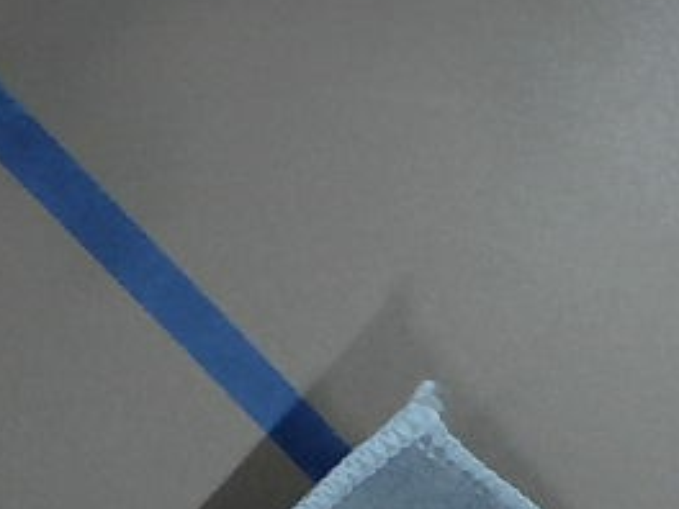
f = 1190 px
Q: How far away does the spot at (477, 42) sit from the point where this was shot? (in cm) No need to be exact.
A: approximately 26 cm
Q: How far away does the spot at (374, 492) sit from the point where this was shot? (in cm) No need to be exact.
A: approximately 25 cm
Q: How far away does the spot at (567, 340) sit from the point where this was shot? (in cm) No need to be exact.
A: approximately 27 cm
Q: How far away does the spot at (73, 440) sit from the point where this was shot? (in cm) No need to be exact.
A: approximately 24 cm
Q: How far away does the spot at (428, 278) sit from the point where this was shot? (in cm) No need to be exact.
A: approximately 26 cm
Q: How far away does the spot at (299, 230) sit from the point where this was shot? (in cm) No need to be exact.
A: approximately 25 cm
